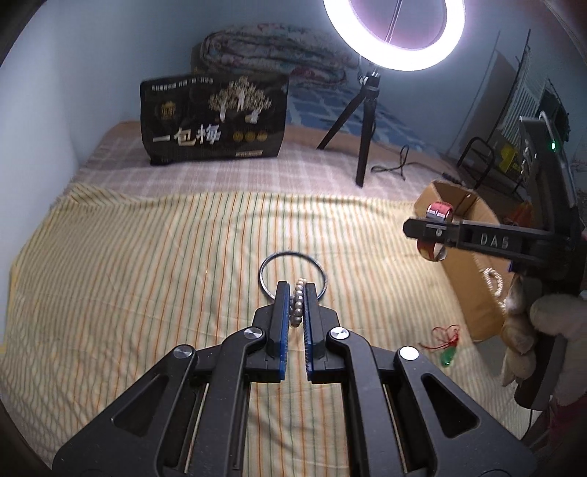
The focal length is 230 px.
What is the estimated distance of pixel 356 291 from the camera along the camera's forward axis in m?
0.234

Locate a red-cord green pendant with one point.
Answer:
(449, 352)

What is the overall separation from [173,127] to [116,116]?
27.9cm

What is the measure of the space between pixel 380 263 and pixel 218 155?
297 millimetres

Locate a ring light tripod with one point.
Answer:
(366, 127)

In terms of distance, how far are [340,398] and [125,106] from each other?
0.702m

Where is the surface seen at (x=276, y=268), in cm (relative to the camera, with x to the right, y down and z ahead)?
(-1.9, 3.9, 23.7)

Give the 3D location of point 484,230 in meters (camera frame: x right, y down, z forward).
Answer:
(0.112, -0.001, 0.098)

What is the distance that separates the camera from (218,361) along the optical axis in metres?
0.064

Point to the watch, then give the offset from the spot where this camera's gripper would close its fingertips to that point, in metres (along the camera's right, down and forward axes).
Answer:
(440, 211), offset (0.132, -0.053, 0.042)

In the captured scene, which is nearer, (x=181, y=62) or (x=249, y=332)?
(x=249, y=332)

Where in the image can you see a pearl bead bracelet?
(297, 305)

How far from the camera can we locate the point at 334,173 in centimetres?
38.9

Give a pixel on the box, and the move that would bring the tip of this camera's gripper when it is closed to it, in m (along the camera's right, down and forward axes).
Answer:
[466, 272], offset (0.224, 0.018, 0.098)

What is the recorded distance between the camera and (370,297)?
0.232 meters

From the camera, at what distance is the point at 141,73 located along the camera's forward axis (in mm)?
406

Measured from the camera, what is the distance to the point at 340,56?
798 millimetres

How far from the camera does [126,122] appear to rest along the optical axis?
15.33 inches

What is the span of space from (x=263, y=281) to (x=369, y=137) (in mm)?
298

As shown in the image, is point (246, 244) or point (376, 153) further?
point (376, 153)

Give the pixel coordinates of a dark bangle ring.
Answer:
(292, 275)

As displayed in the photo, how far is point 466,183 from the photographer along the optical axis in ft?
4.690

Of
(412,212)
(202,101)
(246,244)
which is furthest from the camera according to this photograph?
(412,212)
